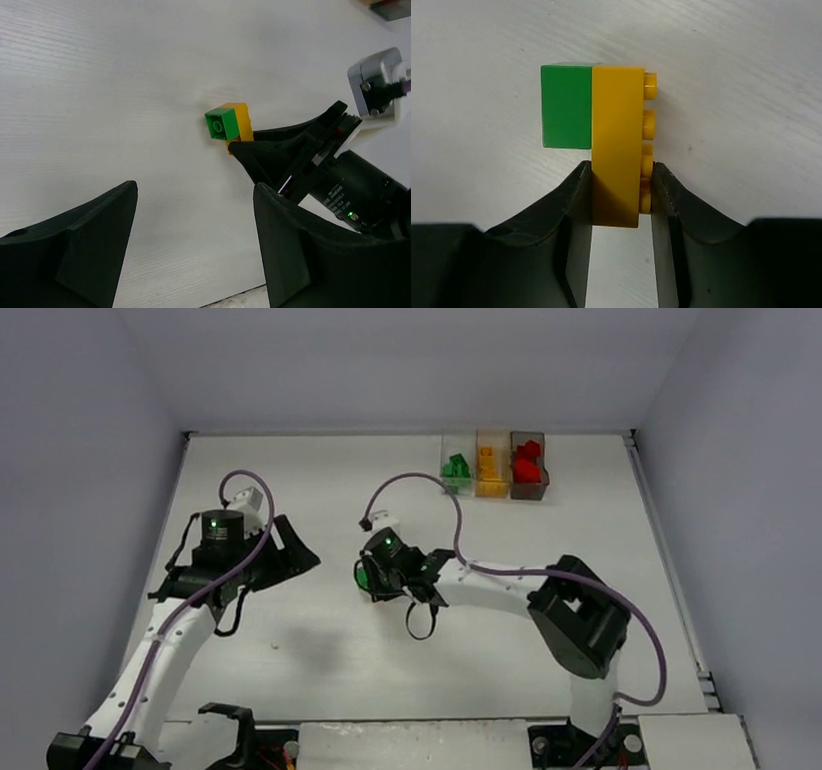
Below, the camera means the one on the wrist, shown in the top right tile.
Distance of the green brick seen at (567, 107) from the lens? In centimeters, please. 12.5 centimeters
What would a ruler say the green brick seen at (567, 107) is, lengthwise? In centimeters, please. 3.1 centimeters
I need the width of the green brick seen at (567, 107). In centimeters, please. 1.8 centimeters
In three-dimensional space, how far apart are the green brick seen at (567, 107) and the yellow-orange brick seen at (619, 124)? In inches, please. 0.8 inches
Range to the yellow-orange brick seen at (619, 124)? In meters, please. 0.123 meters
